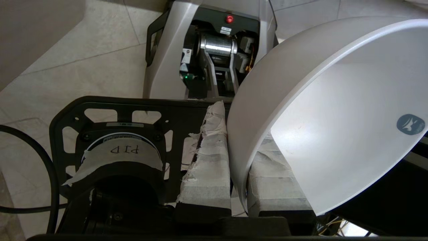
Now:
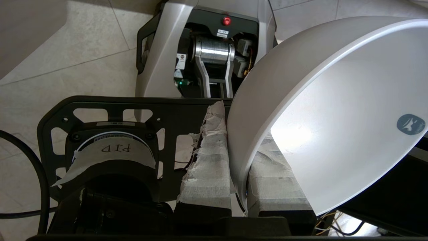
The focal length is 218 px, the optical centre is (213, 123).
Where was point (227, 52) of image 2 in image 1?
[229, 48]
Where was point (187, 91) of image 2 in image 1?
[192, 85]
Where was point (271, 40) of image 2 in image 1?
[272, 38]
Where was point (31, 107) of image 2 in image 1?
[48, 95]
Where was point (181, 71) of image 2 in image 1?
[186, 64]
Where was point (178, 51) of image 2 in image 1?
[184, 46]
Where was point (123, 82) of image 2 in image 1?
[133, 75]
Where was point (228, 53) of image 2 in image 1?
[230, 49]
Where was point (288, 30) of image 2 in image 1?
[290, 29]
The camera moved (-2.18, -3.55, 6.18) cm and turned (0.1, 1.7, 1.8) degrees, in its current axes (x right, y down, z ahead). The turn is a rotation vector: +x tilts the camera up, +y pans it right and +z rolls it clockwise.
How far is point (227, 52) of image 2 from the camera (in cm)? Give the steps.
Match in image 1: (229, 48)
Lens distortion: small
With the camera's turn undone = (229, 48) rotated by (-0.1, -1.7, -1.8) degrees = (220, 48)
Parallax in x = 220 − 227 = -7 px, too small to triangulate
Depth ≈ 87.2 cm
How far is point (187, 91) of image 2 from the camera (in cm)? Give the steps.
Match in image 1: (192, 85)
Lens distortion: small
With the camera's turn undone = (192, 85) rotated by (-0.1, -1.7, -1.8) degrees = (184, 86)
Parallax in y = 86 − 91 = -5 px, too small to triangulate
Depth ≈ 93.6 cm
